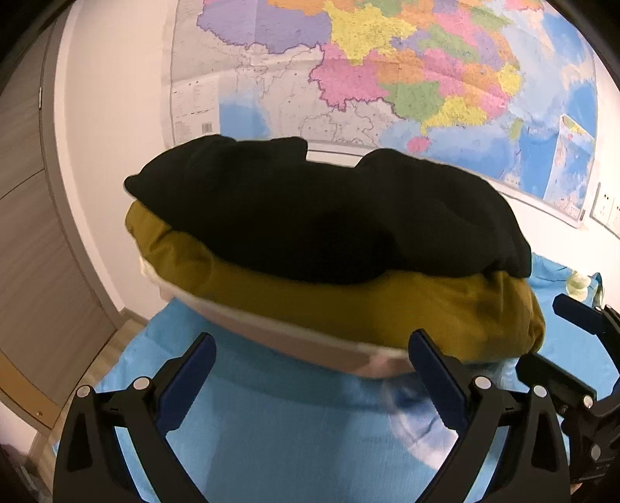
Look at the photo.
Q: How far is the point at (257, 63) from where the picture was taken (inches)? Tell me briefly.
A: In this image, the depth of the point at (257, 63) is roughly 11.9 inches.
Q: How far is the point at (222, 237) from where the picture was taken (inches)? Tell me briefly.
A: In this image, the depth of the point at (222, 237) is roughly 7.0 inches.
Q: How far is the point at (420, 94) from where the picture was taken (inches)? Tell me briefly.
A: In this image, the depth of the point at (420, 94) is roughly 10.7 inches.
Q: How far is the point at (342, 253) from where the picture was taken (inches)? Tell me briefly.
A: In this image, the depth of the point at (342, 253) is roughly 6.1 inches.
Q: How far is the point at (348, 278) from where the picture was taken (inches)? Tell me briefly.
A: In this image, the depth of the point at (348, 278) is roughly 6.4 inches.
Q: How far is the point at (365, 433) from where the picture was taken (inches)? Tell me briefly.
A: In this image, the depth of the point at (365, 433) is roughly 6.2 inches.
